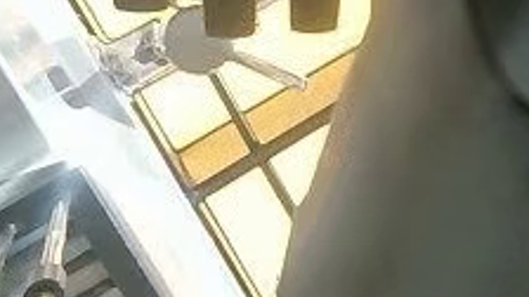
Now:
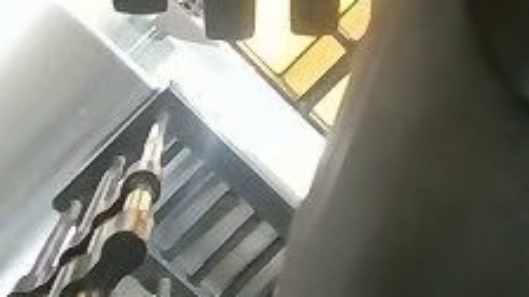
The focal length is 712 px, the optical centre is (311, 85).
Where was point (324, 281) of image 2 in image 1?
on the gripper
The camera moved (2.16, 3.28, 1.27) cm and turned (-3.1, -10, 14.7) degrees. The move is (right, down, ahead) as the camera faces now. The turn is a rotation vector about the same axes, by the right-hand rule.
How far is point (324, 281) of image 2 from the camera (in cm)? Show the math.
Match in image 1: it moves with the camera, so can't triangulate
Estimated depth ≈ 6.5 cm
